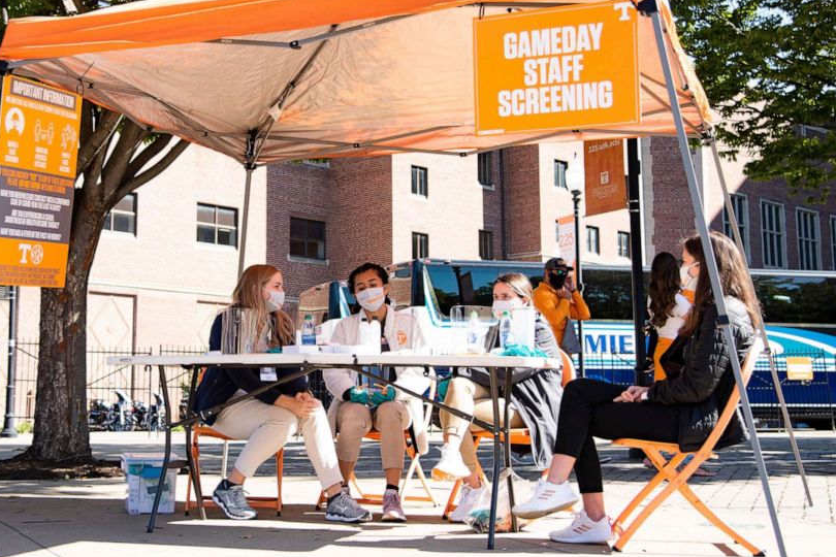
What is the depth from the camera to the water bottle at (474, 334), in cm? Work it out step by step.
Edges: (474, 310), (476, 353)
Actual size parallel to the image plane ≈ 25.0 cm
Size in pixels = √((476 - 474)² + (353 - 310)²) = 43 px
Focal length ≈ 1100 px
Depth = focal length × actual size / size in pixels = 1100 × 25.0 / 43 = 639.5 cm
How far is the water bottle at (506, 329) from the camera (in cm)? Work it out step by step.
Edges: (507, 311), (503, 348)
Actual size parallel to the image plane ≈ 21.8 cm
Size in pixels = √((507 - 503)² + (348 - 311)²) = 37 px
Depth = focal length × actual size / size in pixels = 1100 × 21.8 / 37 = 648.1 cm
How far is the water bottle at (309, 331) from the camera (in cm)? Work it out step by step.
Edges: (309, 314), (308, 345)
Actual size parallel to the image plane ≈ 18.8 cm
Size in pixels = √((309 - 308)² + (345 - 314)²) = 31 px
Depth = focal length × actual size / size in pixels = 1100 × 18.8 / 31 = 667.1 cm
